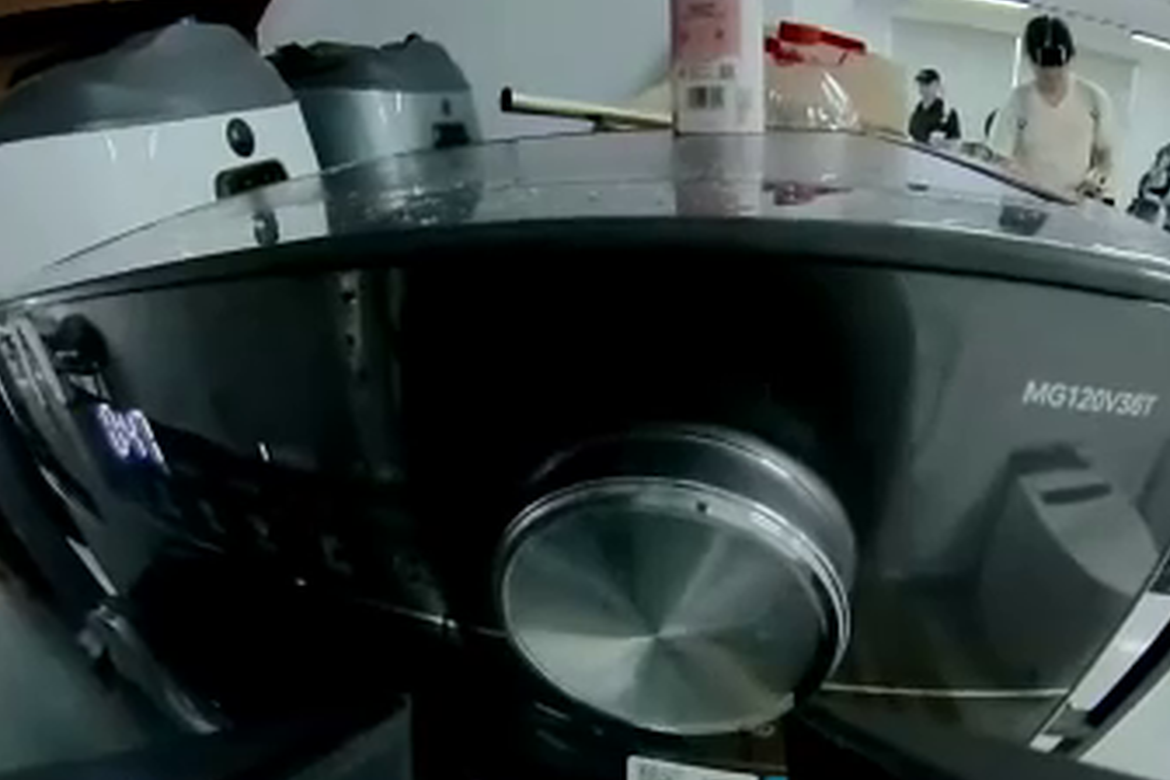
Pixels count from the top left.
- true width of the dial: 0.06 metres.
